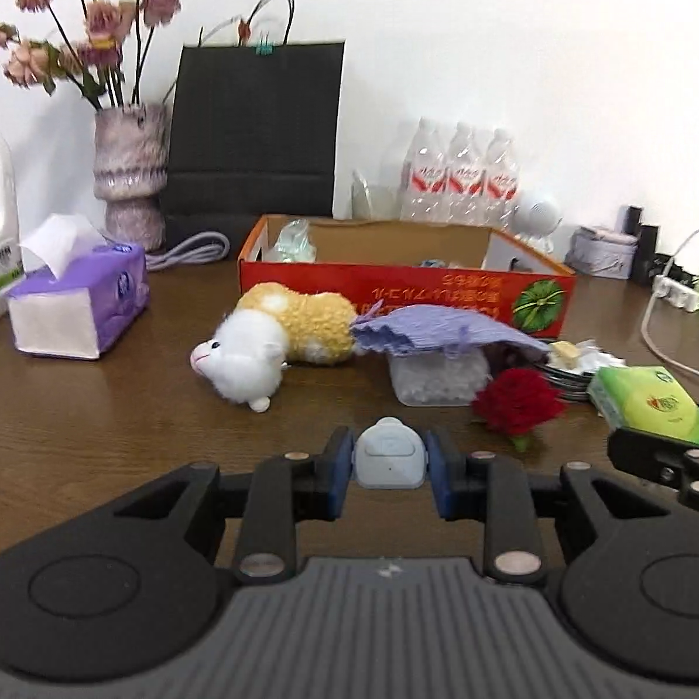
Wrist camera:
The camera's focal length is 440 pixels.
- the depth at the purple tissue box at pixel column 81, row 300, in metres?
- 0.286 m
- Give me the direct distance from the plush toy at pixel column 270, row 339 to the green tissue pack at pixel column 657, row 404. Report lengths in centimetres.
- 24.2 cm
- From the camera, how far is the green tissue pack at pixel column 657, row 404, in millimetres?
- 171 mm
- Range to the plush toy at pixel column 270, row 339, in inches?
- 11.7 in
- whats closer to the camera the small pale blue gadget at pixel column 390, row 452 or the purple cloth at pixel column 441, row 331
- The small pale blue gadget
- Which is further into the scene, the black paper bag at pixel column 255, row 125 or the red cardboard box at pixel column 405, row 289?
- The black paper bag
